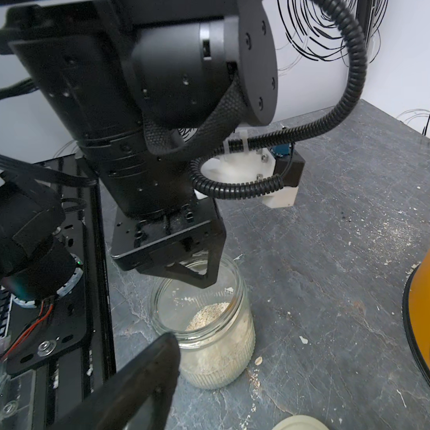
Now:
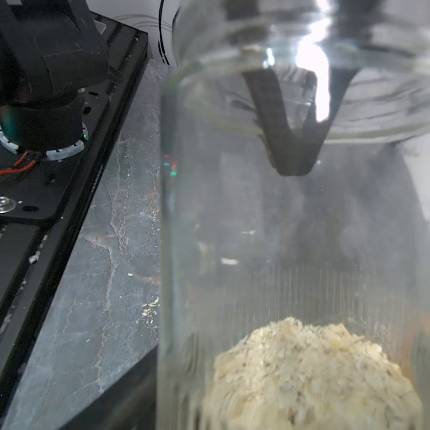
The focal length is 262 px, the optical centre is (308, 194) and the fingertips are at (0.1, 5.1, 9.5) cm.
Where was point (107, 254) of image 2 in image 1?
[140, 336]
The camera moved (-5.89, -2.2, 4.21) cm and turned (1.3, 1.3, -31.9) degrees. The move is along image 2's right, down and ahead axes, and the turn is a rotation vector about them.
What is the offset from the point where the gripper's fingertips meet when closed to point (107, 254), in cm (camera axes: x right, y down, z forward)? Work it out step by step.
Same point in image 1: (140, 336)
Lens distortion: small, but non-square pixels can throw off triangulation
Estimated depth ≈ 25.8 cm
Right of the camera ≈ -19.8 cm
Down from the camera ≈ 5.5 cm
From the fingertips = (right, down, depth) - fingertips = (-19.8, 5.5, 25.8) - (0.1, 5.1, 9.5) = (-19.9, 0.4, 16.3) cm
Would the fingertips close on that exact spot? no
